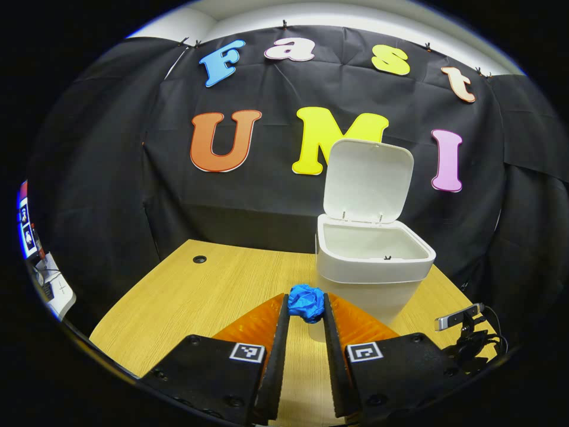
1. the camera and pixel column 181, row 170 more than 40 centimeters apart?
Yes
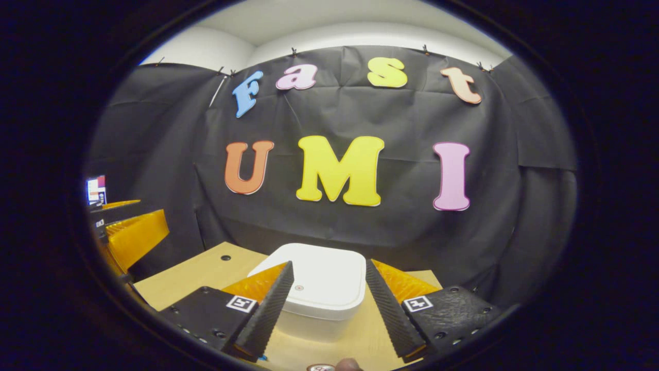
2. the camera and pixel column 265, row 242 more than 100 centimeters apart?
No
